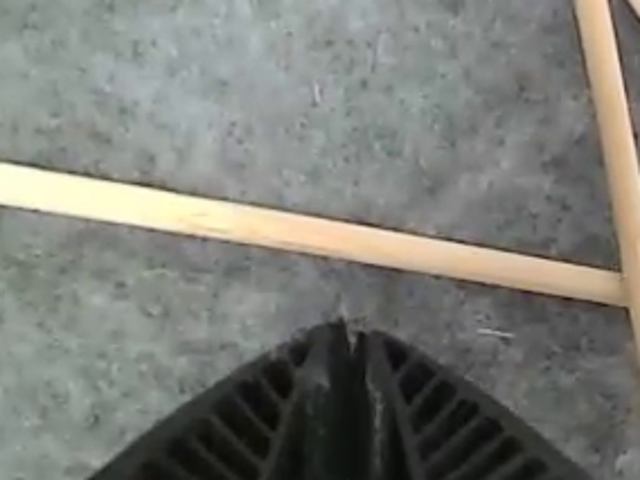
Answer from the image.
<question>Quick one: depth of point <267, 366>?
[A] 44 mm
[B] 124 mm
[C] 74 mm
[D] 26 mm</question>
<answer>[B] 124 mm</answer>
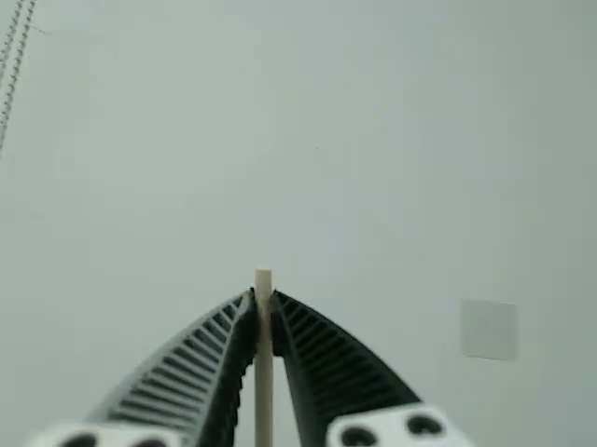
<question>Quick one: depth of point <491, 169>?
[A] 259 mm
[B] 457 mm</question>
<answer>[B] 457 mm</answer>
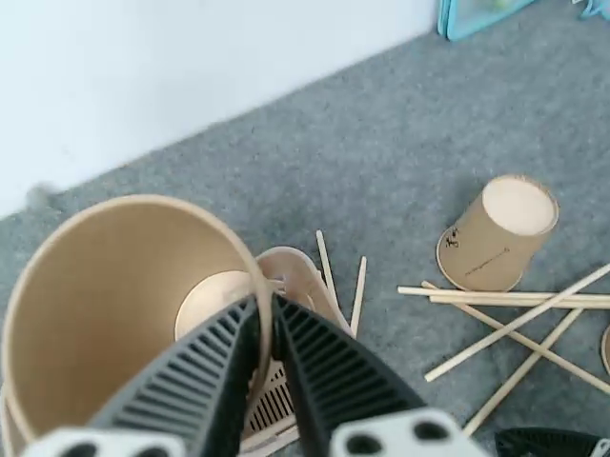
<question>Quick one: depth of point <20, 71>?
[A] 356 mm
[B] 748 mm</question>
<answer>[A] 356 mm</answer>
